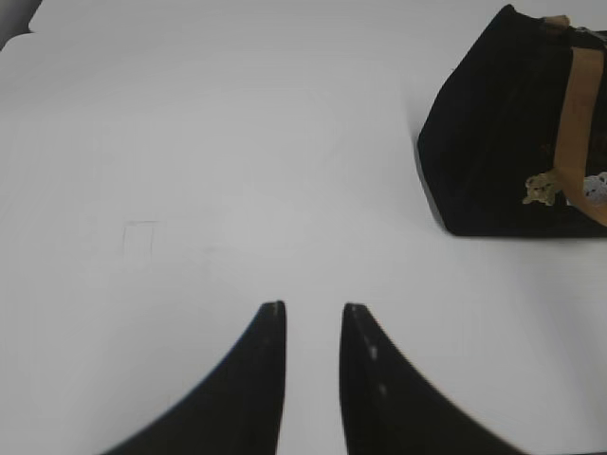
How far to the side of the end effector does the bag @ (503, 142) lie? Give it in centimeters.
right: 14.2 centimeters
Along the direction of approach, how far does the bag @ (503, 142) lie ahead of the tips? Give it in centimeters.
~24.2 centimeters
